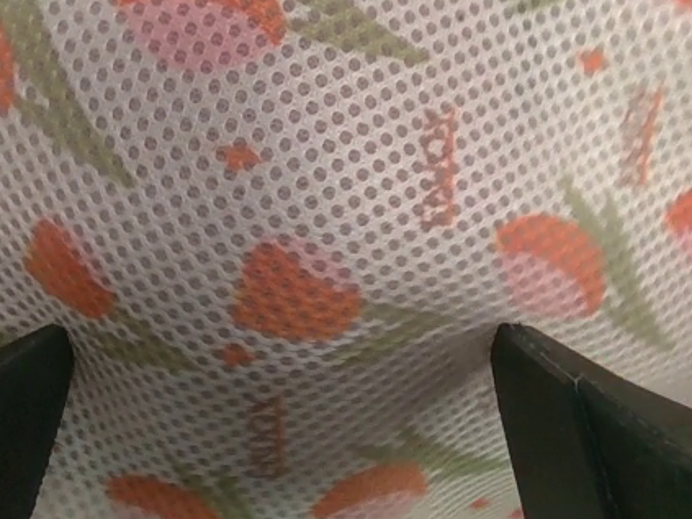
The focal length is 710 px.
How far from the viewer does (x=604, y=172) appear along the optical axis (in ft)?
0.491

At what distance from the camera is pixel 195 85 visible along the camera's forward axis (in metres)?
0.126

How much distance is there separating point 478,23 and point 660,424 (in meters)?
0.079

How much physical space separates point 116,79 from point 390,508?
11.2 cm

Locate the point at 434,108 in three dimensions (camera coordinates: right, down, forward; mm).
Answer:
(17, -28, 135)

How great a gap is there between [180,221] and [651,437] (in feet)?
0.282

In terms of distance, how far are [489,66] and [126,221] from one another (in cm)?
7.5

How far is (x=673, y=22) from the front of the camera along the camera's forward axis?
14.7 cm

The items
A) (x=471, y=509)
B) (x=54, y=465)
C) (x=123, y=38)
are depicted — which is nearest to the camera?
(x=123, y=38)

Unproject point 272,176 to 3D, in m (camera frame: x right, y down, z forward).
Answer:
(-0.014, -0.016, 0.131)

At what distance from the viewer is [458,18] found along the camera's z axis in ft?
0.435

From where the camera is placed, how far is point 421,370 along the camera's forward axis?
0.493ft

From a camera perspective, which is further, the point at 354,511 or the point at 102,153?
the point at 354,511

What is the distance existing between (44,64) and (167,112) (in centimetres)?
2.3

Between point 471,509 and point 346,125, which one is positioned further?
point 471,509

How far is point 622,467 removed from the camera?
0.092 metres

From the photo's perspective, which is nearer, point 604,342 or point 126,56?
point 126,56

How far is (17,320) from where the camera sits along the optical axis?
136mm

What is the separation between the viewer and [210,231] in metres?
0.133

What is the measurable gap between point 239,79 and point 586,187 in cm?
7.4

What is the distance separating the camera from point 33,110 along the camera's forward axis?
0.409ft

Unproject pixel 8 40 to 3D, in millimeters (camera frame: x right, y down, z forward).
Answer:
(-60, -39, 122)

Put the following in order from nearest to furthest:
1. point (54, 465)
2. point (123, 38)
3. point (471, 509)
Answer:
point (123, 38) → point (54, 465) → point (471, 509)
